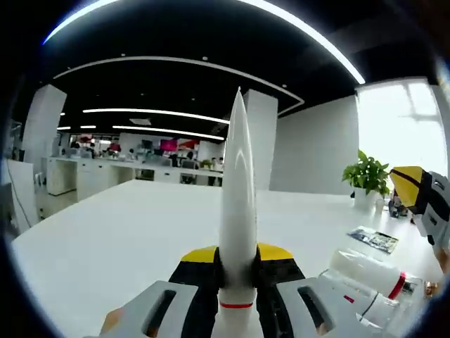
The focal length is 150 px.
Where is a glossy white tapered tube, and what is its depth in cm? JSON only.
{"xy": [238, 227], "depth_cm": 8.3}
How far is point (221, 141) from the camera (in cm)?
536.8
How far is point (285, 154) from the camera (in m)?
3.687
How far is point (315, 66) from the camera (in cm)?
173.1
